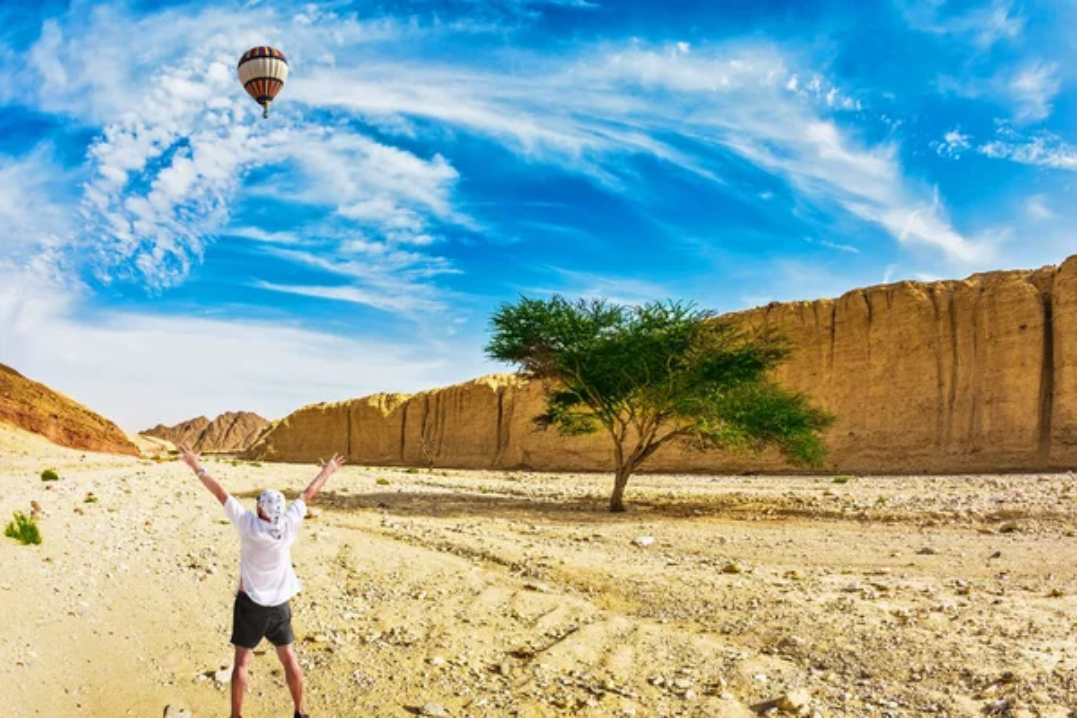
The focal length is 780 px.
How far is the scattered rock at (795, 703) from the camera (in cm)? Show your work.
Opposite edges: (775, 702), (810, 702)
Physical size ≈ 25.9 cm
Size in pixels = 810 - 775 = 35 px
Distance from the camera = focal length * physical size / size in pixels = 780 * 25.9 / 35 = 577.2 cm
